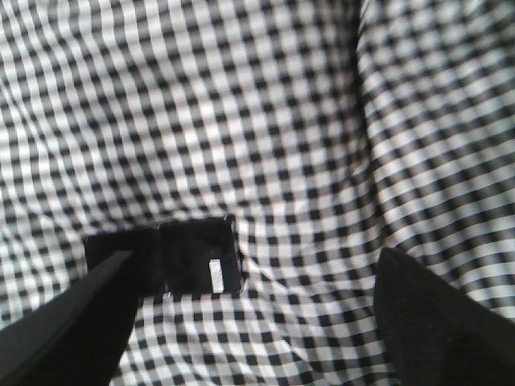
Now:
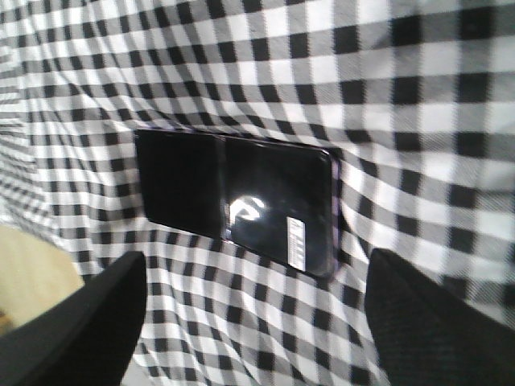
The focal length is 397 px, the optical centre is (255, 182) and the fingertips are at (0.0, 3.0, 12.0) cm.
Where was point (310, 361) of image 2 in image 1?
[237, 343]
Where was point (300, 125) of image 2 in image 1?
[212, 205]
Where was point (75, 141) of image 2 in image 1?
[33, 254]
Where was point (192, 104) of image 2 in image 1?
[139, 208]
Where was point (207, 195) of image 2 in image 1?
[148, 267]
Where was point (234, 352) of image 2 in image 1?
[185, 366]
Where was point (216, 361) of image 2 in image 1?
[172, 381]
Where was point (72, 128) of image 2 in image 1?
[32, 245]
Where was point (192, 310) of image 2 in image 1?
[147, 350]
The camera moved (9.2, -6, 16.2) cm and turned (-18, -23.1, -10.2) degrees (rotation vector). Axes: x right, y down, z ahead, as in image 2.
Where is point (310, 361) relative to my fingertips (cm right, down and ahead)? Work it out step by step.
Match in image 1: (237, 343)
Lens distortion: small
Without the rotation = (237, 343) rotated by (18, 23.1, 10.2) degrees = (382, 223)
Shift in y = 223 - 361 = -138 px
Pixels from centre = 223 - 182 = 41 px
Depth = (focal length · move down - pixels from centre · move ahead) / shift = (397 · (-6) - 41 · 16.2) / (-138) = (-2382 - 664.2) / (-138) = -3046.2 / (-138) = 22.1 cm
Right of the camera = (x - centre x) · depth / focal length = (310 - 255) · 22.1 / 397 = 3.1 cm
Down from the camera = (y - centre y) · depth / focal length = (361 - 182) · 22.1 / 397 = 10.0 cm
From the fingertips = (right, down, depth) - fingertips = (3.1, 10.0, 22.1) - (0.0, 3.0, 12.0) = (3.1, 7.0, 10.1) cm
Would closing now pinch that exact spot? no
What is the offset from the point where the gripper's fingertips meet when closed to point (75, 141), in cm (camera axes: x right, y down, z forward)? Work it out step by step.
Match in image 1: (33, 254)
Lens distortion: small
Without the rotation = (33, 254) rotated by (18, 23.1, 10.2) degrees = (215, 104)
Shift in x = 215 - 75 = 140 px
Pixels from centre = 215 - 255 = -40 px
Depth = (focal length · move right - pixels from centre · move ahead) / shift = (397 · 9.2 - (-40) · 16.2) / 140 = (3652.4 - (-648)) / 140 = 4300.4 / 140 = 30.7 cm
Right of the camera = (x - centre x) · depth / focal length = (75 - 255) · 30.7 / 397 = -13.9 cm
Down from the camera = (y - centre y) · depth / focal length = (141 - 182) · 30.7 / 397 = -3.2 cm
From the fingertips = (right, down, depth) - fingertips = (-13.9, -3.2, 30.7) - (0.0, 3.0, 12.0) = (-13.9, -6.2, 18.7) cm
Would closing now pinch that exact spot? no
